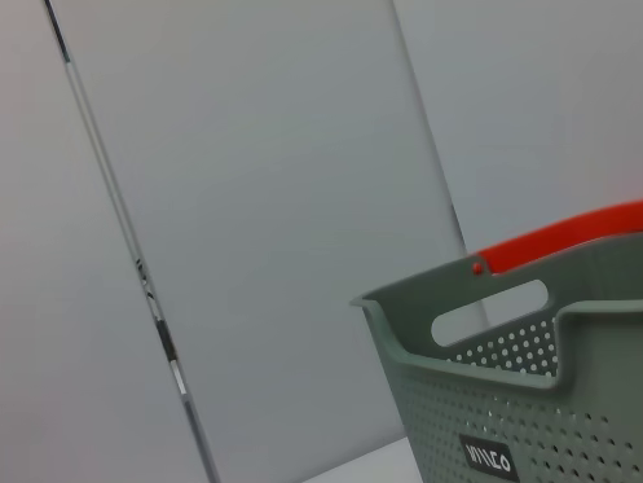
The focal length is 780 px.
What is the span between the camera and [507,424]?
0.41 metres

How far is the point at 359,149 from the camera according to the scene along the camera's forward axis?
89.1cm

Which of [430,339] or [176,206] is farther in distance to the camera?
[176,206]

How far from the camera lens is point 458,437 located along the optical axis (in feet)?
1.58

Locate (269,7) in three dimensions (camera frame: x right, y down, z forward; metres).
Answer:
(-0.057, -0.256, 0.866)

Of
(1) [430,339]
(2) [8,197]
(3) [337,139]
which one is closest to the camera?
(1) [430,339]

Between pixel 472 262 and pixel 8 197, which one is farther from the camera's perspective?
pixel 8 197

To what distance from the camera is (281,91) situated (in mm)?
867

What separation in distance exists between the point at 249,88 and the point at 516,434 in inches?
21.69

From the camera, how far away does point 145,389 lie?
0.81 m

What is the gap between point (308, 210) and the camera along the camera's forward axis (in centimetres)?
87.1

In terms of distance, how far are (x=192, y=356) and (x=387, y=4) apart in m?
0.45

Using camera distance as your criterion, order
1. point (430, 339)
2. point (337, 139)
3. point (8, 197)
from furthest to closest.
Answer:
point (337, 139)
point (8, 197)
point (430, 339)

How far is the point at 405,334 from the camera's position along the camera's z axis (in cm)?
61.6

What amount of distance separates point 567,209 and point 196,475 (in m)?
0.47

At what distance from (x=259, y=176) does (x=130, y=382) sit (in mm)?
258

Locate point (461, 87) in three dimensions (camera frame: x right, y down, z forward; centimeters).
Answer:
(14.8, -16.4, 84.0)

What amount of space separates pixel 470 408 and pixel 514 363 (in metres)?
0.21

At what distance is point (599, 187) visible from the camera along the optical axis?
70.0 cm

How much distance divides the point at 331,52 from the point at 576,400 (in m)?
0.61

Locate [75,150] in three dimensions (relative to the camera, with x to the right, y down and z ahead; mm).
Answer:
(-250, -92, 804)

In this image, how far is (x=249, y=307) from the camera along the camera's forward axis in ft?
2.78
